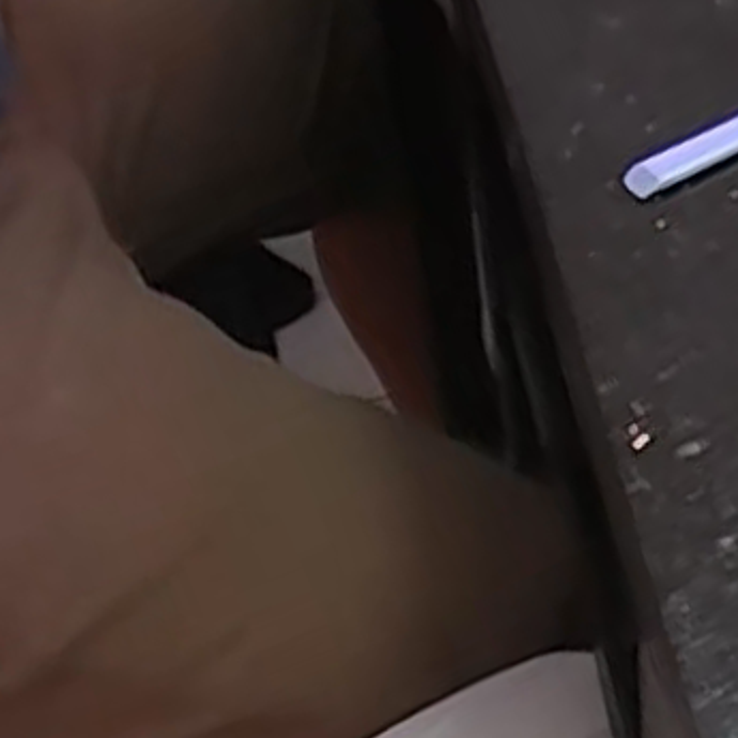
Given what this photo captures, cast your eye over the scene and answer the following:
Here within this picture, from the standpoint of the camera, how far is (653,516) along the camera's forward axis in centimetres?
25.0

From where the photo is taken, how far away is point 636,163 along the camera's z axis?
32.1cm

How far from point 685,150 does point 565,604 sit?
21.9 cm

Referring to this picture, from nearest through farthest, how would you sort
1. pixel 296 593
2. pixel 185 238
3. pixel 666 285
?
pixel 666 285
pixel 296 593
pixel 185 238

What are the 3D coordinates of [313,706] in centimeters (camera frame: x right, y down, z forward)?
(-2.0, 12.4, 51.4)

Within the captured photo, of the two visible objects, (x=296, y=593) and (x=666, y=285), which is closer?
(x=666, y=285)

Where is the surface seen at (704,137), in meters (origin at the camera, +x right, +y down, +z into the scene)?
(0.081, -0.056, 0.326)

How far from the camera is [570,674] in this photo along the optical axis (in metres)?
0.415

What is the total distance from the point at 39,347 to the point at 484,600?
21.5cm

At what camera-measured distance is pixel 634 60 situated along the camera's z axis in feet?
1.174

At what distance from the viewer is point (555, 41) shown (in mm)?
373

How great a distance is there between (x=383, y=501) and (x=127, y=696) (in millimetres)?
119

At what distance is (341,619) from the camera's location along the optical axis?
0.506 metres

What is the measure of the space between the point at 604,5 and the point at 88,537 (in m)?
0.281

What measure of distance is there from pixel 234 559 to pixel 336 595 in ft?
0.136

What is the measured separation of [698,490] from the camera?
252 mm

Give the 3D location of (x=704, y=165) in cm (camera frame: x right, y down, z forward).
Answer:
(8.1, -4.9, 32.3)

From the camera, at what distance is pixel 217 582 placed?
0.518 meters

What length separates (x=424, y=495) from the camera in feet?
1.684

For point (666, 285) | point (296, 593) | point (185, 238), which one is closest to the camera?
point (666, 285)

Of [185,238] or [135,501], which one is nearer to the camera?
[135,501]

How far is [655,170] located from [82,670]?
0.312 m
